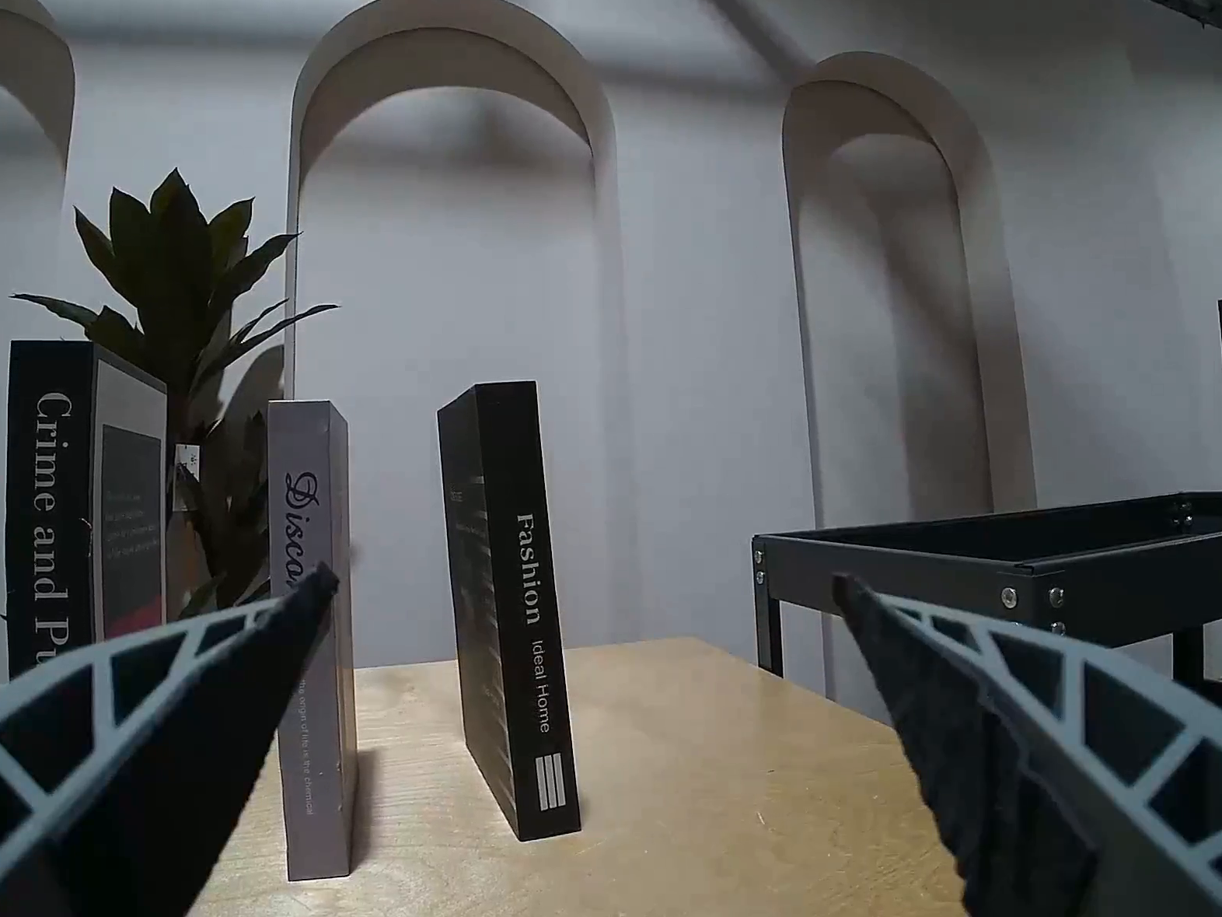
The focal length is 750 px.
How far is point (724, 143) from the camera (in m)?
2.022
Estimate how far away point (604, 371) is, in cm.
201.5
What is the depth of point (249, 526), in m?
1.498
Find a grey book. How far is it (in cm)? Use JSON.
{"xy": [302, 430], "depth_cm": 37.2}
